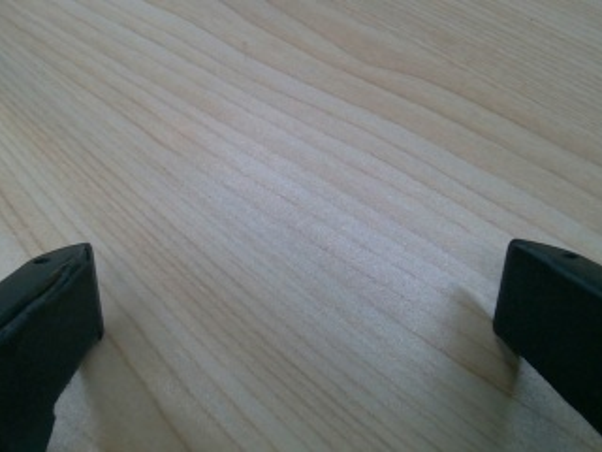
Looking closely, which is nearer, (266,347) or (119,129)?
(266,347)

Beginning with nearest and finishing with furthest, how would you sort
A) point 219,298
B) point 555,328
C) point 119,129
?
point 555,328 → point 219,298 → point 119,129

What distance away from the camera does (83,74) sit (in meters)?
0.13

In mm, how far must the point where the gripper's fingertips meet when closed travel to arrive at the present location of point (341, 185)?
22

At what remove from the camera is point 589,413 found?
0.07m

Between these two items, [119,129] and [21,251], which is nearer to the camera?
[21,251]

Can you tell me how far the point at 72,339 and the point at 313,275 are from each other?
0.06 metres

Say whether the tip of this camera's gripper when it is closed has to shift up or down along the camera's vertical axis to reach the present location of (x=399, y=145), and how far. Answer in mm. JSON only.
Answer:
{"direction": "up", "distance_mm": 30}

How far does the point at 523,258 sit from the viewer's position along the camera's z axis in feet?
0.27

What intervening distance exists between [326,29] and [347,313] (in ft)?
0.33

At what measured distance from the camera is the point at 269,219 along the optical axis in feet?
0.36

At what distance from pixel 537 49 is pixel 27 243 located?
0.564 feet

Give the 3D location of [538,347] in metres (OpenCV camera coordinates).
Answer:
(0.043, 0.022, 0.079)

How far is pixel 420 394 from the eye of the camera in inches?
3.68

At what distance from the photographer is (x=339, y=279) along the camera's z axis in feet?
0.34

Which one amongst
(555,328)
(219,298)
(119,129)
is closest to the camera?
(555,328)

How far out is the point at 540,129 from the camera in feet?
0.43

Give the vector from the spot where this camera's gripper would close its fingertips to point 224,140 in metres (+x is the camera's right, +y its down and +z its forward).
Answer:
(-0.021, -0.032, 0.008)

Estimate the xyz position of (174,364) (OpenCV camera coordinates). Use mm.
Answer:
(-29, 32, 91)

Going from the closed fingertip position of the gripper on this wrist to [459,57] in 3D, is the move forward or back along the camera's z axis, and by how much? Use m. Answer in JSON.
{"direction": "forward", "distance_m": 0.031}

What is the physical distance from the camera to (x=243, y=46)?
13.8 cm

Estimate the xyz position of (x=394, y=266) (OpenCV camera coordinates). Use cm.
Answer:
(2.3, 1.0, 10.7)

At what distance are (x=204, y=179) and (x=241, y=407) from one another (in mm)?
60

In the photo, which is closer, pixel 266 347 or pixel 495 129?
pixel 266 347

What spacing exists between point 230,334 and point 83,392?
1.37 inches

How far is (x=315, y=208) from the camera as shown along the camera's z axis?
11.3cm

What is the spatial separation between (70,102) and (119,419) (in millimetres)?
95
